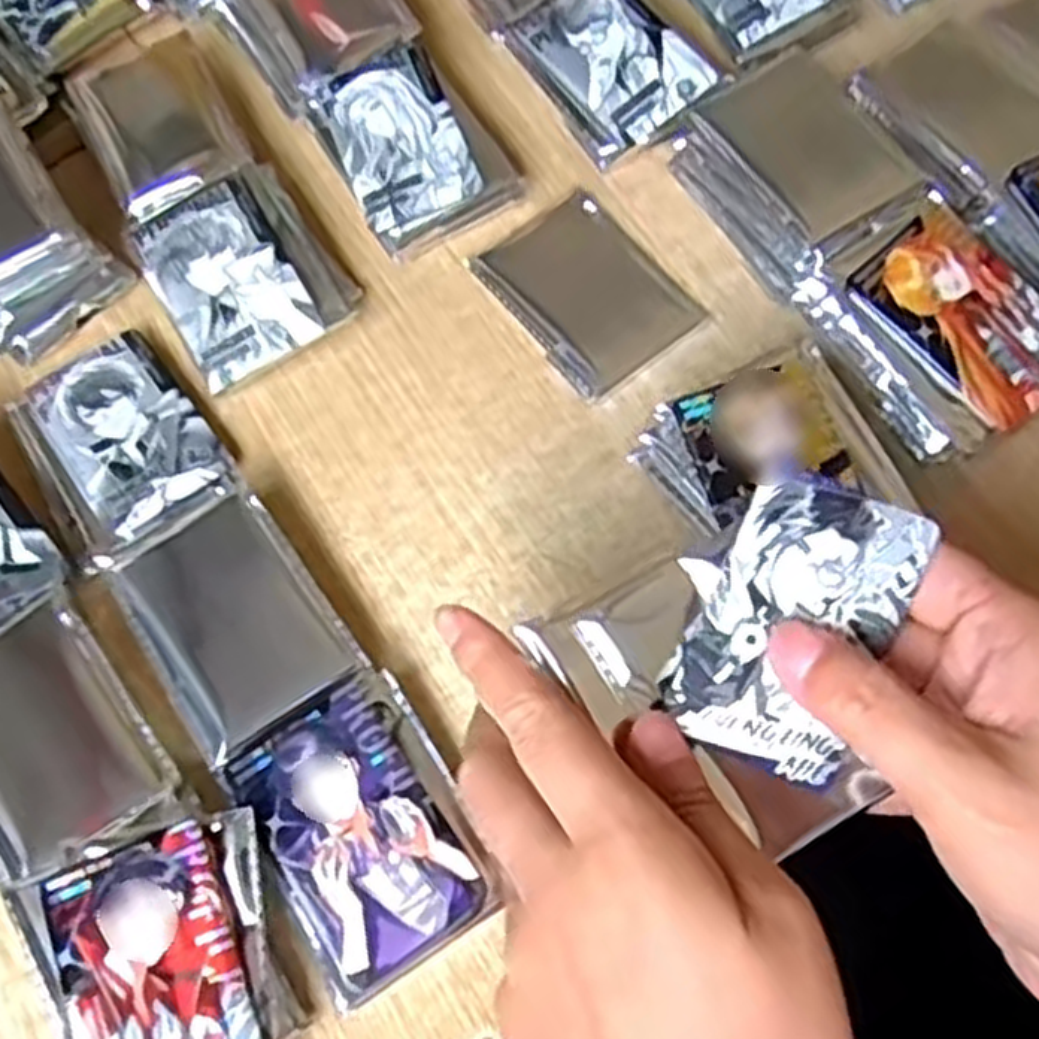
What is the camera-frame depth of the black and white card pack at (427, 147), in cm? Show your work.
Edges: (364, 62), (459, 229)
True size across the view ≈ 8.5 cm
Apparent size = sqrt((459 - 364)^2 + (229 - 62)^2) = 192 px
Focal length ≈ 1080 px
Depth = focal length * true size / apparent size = 1080 * 8.5 / 192 = 47.8 cm
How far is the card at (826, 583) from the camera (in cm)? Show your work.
Edges: (838, 484), (728, 752)
True size across the view ≈ 8.3 cm
Apparent size = sqrt((838 - 728)^2 + (752 - 484)^2) = 290 px
Depth = focal length * true size / apparent size = 1080 * 8.3 / 290 = 30.9 cm
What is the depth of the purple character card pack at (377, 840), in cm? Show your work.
Edges: (301, 703), (425, 958)
True size across the view ≈ 9.4 cm
Apparent size = sqrt((425 - 301)^2 + (958 - 703)^2) = 284 px
Depth = focal length * true size / apparent size = 1080 * 9.4 / 284 = 35.7 cm
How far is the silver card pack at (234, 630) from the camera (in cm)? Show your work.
Edges: (173, 526), (290, 712)
True size across the view ≈ 7.9 cm
Apparent size = sqrt((290 - 173)^2 + (712 - 526)^2) = 220 px
Depth = focal length * true size / apparent size = 1080 * 7.9 / 220 = 38.8 cm
